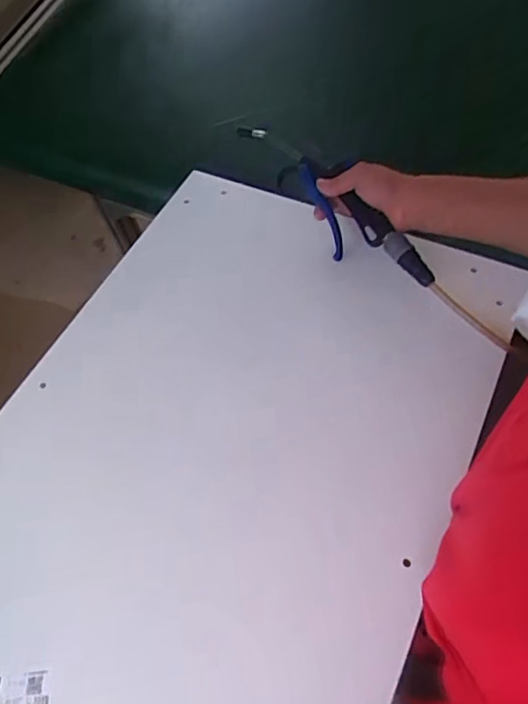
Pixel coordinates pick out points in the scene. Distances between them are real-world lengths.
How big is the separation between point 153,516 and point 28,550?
0.14 m

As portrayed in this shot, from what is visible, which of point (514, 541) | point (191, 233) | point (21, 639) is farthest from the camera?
point (191, 233)

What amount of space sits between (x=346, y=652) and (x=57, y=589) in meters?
0.35

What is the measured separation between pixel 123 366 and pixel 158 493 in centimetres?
16.5

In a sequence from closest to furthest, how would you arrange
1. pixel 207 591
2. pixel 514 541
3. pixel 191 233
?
pixel 514 541 → pixel 207 591 → pixel 191 233

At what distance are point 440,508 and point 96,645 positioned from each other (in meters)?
0.45

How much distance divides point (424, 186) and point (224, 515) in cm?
46.5

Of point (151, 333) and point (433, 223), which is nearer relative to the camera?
point (433, 223)

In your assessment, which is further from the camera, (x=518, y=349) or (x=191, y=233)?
(x=191, y=233)

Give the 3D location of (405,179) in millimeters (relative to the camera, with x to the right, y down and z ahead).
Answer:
(160, -195, 599)

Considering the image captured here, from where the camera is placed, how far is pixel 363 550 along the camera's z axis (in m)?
0.68

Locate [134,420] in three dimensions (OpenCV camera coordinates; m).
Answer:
(-0.161, 0.084, 0.656)

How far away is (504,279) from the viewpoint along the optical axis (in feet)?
2.10

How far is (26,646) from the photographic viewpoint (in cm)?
57.4

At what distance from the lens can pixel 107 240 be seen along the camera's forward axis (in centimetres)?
205.3

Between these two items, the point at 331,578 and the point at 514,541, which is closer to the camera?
the point at 514,541

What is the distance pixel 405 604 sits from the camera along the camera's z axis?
2.163ft

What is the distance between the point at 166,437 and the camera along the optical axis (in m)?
0.67

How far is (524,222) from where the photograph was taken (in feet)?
1.85

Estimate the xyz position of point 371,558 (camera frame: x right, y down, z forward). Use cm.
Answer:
(13.8, 26.5, 68.0)

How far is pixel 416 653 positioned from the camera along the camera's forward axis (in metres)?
0.45

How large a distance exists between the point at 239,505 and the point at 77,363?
0.895 feet

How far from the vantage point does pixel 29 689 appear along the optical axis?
0.45 metres
